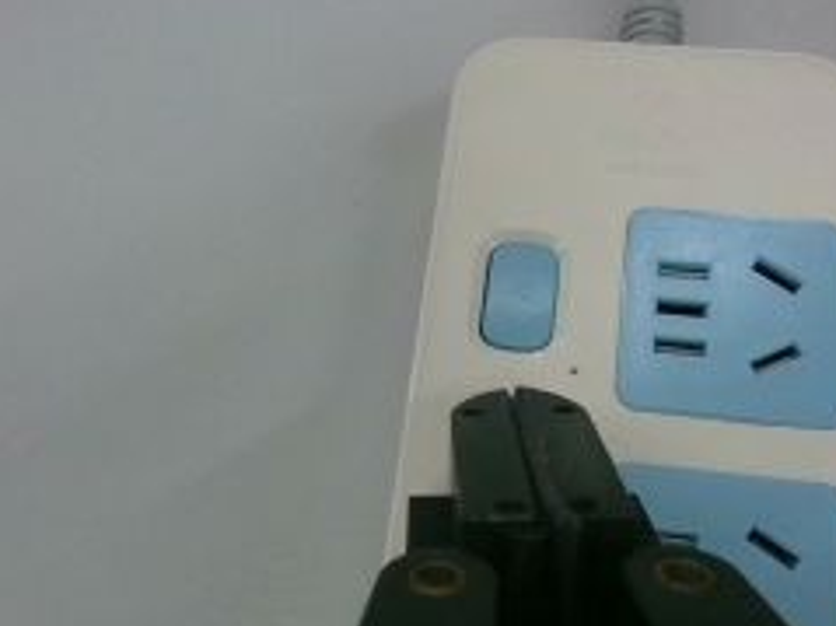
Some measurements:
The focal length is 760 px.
Sweeping your eyes across from the right edge, would the strip be seen after or before the midpoint?
A) before
B) after
A

Which direction would be a mistaken instruction for sliding from the strip over to the blue switch in this image, right or left?
A) right
B) left
A

